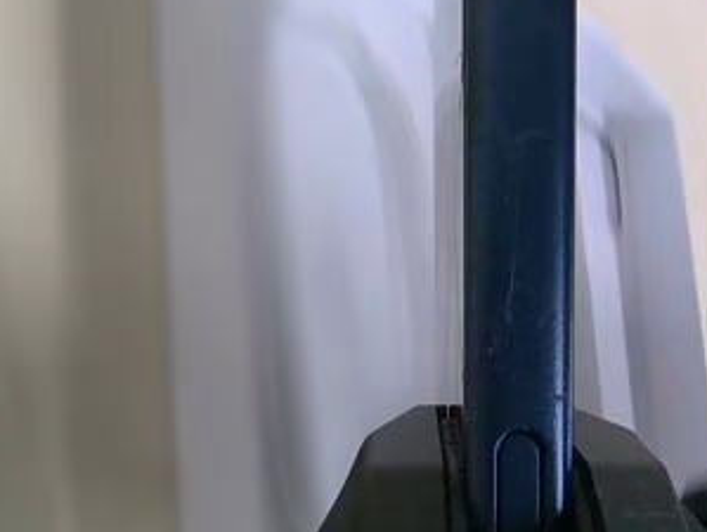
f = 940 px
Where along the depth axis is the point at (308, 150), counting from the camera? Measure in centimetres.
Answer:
19.9
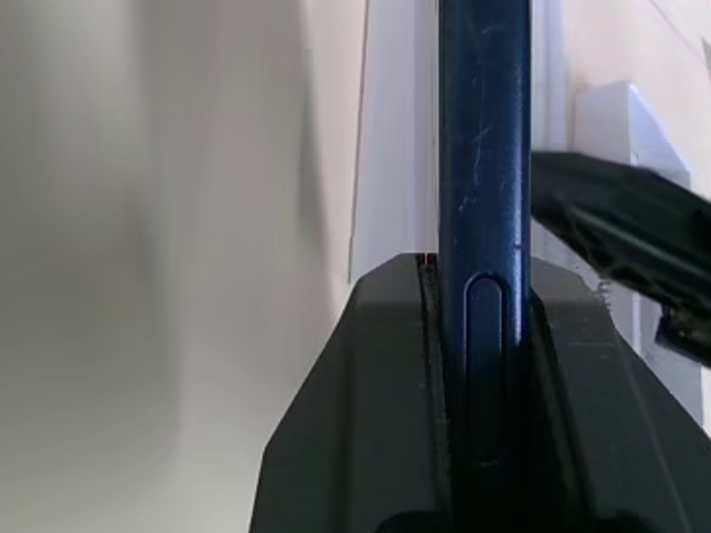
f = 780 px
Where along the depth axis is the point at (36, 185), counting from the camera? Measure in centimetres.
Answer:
12.1
